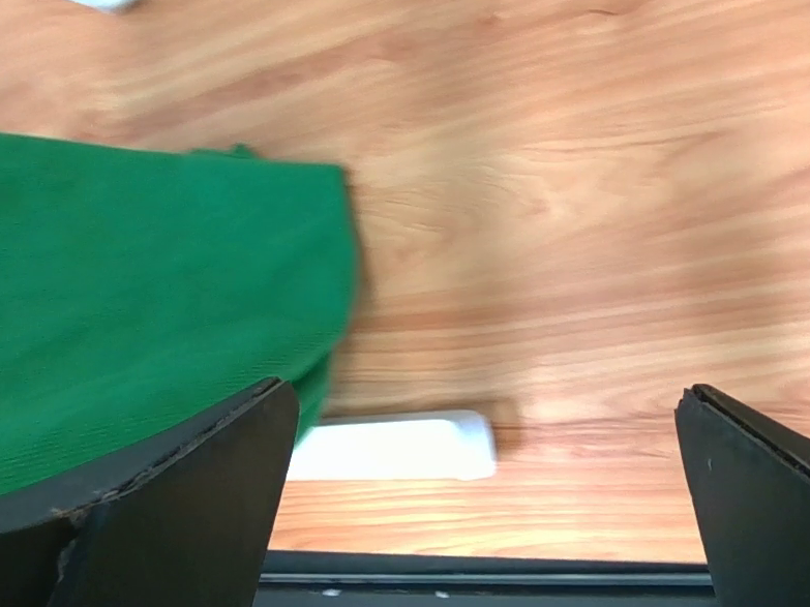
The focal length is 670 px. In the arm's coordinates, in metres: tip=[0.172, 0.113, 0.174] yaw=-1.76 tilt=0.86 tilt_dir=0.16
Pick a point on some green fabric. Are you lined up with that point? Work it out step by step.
Green fabric: at (81, 285)
Going straight down, the gripper lands at: (621, 330)
Offset right in the picture ≈ -0.175 m
Offset up in the picture ≈ 0.024 m
Picture right, in the arm's axes = (cos(yaw), sin(yaw)) = (cos(-1.76), sin(-1.76)) = (-0.188, -0.982)
Picture up, in the arm's axes = (-sin(yaw), cos(yaw)) = (0.982, -0.188)
Move = offset right · picture right + offset up · picture up = -0.175 · (-0.188, -0.982) + 0.024 · (0.982, -0.188) = (0.056, 0.167) m
New position = tip + move = (0.172, 0.113) + (0.056, 0.167) = (0.228, 0.280) m
Distance to move = √(0.056² + 0.167²) = 0.176 m
Lined up (within 0.02 m)? 0.176 ≥ 0.02, so no
